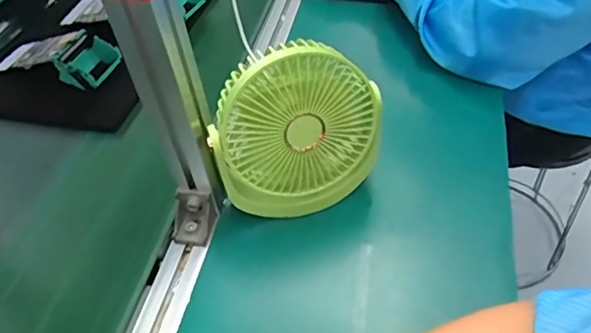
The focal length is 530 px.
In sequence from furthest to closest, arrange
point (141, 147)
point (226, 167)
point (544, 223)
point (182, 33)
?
point (544, 223) > point (141, 147) > point (226, 167) > point (182, 33)

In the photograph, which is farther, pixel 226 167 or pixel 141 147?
pixel 141 147

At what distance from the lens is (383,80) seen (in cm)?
73.0

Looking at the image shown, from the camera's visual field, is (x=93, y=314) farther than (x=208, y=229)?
Yes

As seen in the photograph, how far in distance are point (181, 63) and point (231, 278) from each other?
25.3cm

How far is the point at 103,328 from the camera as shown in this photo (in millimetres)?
695

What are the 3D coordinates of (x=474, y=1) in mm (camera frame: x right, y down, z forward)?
(212, -194, 618)

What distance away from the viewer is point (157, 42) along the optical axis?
0.407m

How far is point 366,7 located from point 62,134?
456 mm

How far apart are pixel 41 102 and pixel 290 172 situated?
405mm

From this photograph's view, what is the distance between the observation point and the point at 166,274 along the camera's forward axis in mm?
526

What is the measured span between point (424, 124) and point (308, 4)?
281 millimetres

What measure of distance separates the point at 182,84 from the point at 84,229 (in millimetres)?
340

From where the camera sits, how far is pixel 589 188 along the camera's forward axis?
110.2 cm

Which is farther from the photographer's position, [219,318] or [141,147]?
[141,147]

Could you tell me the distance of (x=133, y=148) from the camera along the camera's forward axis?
2.192 ft

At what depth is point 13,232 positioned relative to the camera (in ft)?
2.229

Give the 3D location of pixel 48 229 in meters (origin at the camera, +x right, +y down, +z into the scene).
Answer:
(-0.312, 0.080, 0.682)

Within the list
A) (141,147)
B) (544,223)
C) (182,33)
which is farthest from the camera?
(544,223)

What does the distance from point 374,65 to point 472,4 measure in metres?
0.165

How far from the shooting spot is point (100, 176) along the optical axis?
2.230ft

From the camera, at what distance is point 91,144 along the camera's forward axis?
0.677m

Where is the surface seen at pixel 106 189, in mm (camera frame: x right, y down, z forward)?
(-240, 30, 684)
